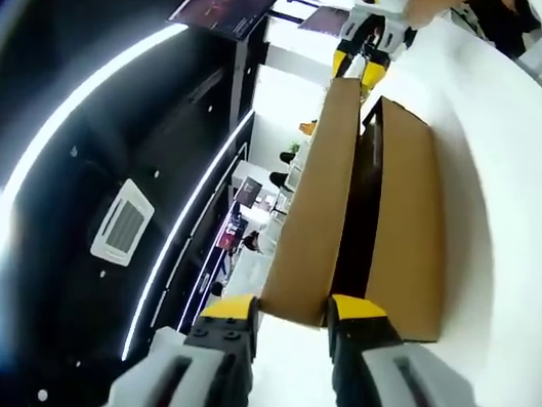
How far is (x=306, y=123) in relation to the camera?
15.311 feet

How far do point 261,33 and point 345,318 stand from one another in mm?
5364

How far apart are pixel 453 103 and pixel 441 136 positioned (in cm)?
5.8

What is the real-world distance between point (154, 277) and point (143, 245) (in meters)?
0.804

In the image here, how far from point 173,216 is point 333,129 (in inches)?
163.76

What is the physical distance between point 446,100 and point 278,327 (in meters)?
0.754

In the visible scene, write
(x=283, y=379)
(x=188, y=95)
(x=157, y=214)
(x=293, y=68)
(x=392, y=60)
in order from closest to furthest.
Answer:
(x=392, y=60) < (x=283, y=379) < (x=188, y=95) < (x=157, y=214) < (x=293, y=68)

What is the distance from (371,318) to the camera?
7.9 cm

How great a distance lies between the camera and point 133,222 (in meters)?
2.367

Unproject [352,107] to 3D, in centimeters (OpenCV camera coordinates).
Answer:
(8.8, -10.6, 20.7)

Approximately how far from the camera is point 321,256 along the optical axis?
12.8 centimetres

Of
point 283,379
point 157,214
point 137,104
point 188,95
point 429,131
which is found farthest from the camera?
point 157,214

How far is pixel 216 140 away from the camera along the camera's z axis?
4.428m

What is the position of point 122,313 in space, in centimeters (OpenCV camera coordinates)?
(-259.7, 185.0, 269.3)

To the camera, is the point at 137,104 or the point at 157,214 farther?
the point at 157,214

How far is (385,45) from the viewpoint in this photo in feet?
0.636

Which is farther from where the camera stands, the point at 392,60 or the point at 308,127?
the point at 308,127

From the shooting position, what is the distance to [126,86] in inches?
67.90

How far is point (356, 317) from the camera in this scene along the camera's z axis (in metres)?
0.082

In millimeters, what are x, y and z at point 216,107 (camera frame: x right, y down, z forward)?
(-1087, -1867, 3832)

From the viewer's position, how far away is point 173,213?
3827 mm

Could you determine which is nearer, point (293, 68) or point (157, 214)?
point (157, 214)

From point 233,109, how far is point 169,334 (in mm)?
5907
